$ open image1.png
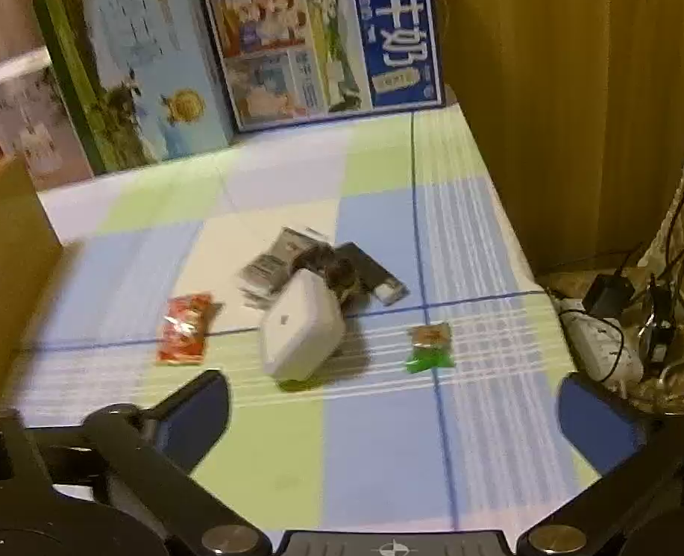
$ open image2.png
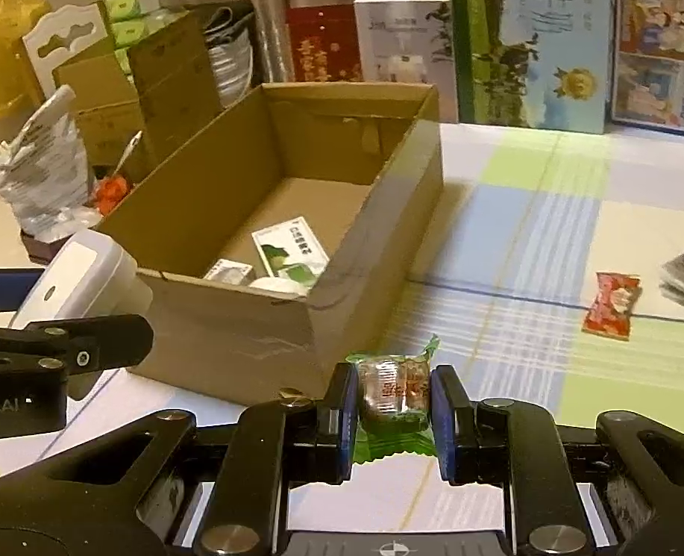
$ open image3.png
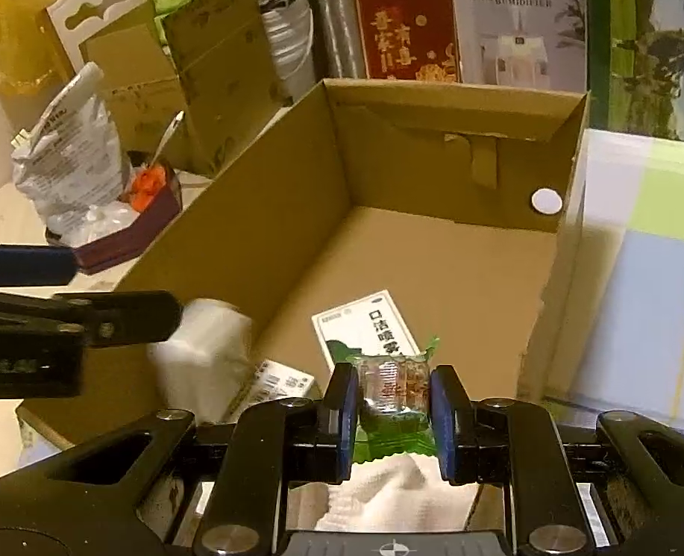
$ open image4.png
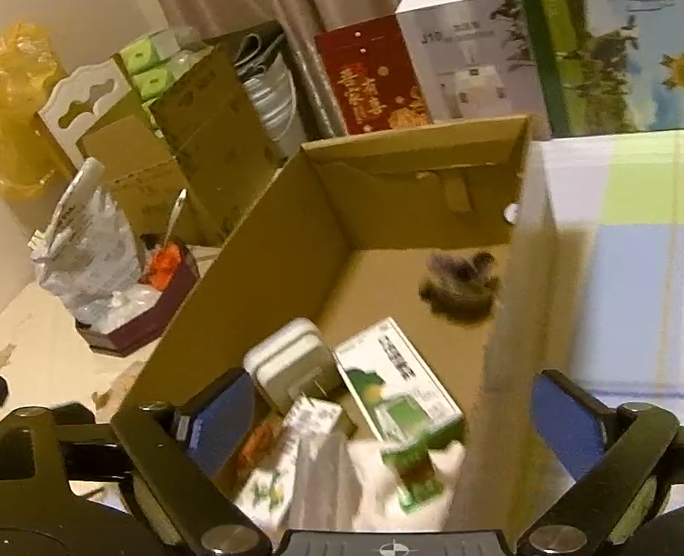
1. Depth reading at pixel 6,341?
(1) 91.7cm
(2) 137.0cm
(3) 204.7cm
(2)
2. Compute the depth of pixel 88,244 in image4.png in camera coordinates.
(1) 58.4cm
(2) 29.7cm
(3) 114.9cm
(3)
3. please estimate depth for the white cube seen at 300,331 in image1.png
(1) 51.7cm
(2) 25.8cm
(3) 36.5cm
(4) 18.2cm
(3)
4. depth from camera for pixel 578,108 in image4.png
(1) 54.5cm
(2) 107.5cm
(1)
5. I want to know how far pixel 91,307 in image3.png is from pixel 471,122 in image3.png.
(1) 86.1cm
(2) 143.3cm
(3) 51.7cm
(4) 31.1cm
(4)
